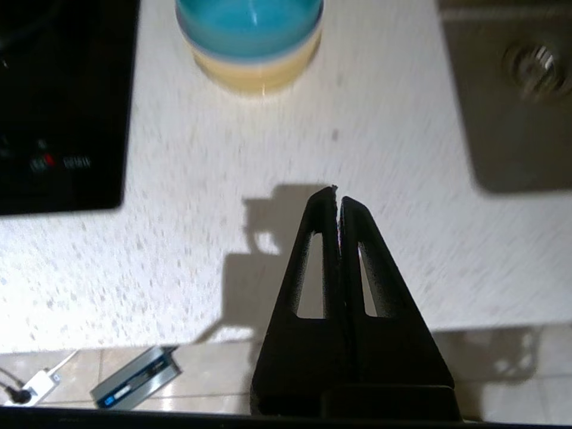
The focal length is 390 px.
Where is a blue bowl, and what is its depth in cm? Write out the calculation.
Position in the image: (238, 28)
Endpoints: (182, 29), (311, 29)
Span in the image = 311 - 182 = 129 px
Real span ≈ 10.3 cm
Distance = focal length × real span / span in the image = 390 × 10.3 / 129 = 31.1 cm
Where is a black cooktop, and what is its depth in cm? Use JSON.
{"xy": [24, 64], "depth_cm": 36.7}
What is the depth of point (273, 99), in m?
0.364
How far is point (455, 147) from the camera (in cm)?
34.6
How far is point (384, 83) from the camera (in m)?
0.370
